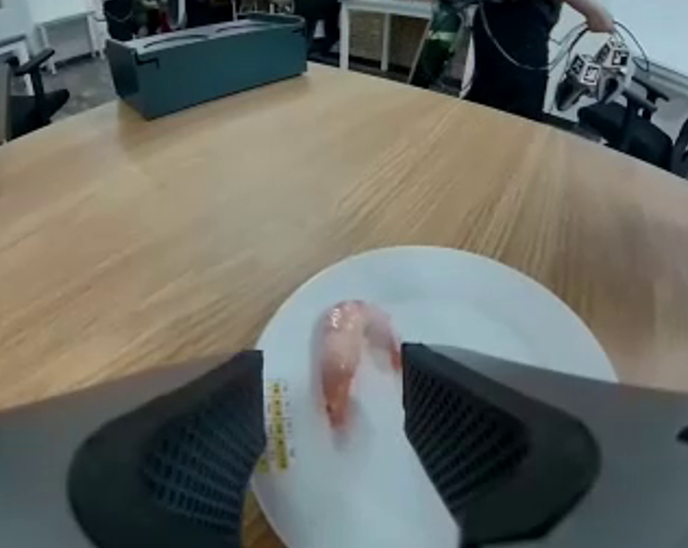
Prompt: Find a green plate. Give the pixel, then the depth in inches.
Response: no green plate in this image

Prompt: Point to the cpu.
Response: not found

Prompt: What is the true 3D distance from the spot at pixel (512, 335) to the spot at pixel (345, 170) in inches?
Response: ~6.5 in

Prompt: Find the pink shrimp. Give the pixel, then the depth in inches.
Response: (345, 366), 5.4 in

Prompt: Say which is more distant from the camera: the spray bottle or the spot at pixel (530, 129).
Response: not in the image

